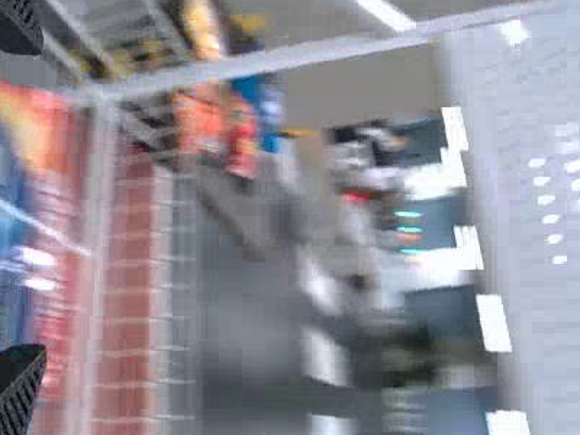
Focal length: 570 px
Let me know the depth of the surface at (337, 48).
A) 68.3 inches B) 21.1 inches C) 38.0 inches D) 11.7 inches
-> B)
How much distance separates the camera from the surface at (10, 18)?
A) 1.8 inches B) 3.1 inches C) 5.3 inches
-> C)
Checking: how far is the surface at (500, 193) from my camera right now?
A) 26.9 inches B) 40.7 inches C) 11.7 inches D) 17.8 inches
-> D)
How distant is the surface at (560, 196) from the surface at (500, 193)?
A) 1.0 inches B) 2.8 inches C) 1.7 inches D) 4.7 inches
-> C)
